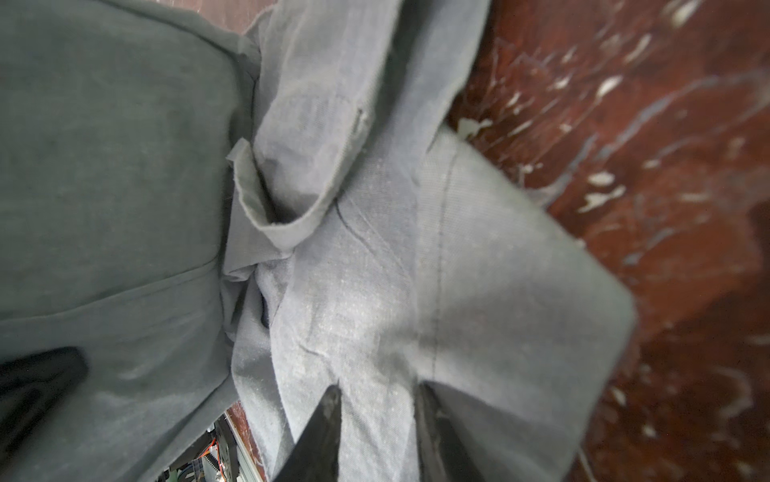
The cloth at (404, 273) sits four centimetres from the gripper's fingertips.
